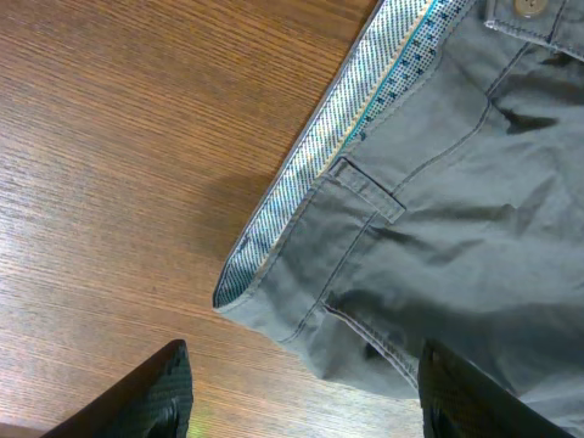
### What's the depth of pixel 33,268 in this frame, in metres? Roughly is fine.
Roughly 0.22 m.

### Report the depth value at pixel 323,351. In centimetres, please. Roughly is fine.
Estimated at 21 cm.

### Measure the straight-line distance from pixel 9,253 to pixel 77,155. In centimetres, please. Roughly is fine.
Straight line: 7 cm.

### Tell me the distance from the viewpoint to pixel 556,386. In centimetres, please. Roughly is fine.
Roughly 23 cm from the viewpoint.

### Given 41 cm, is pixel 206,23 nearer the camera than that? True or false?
true

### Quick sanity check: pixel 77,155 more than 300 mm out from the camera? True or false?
false

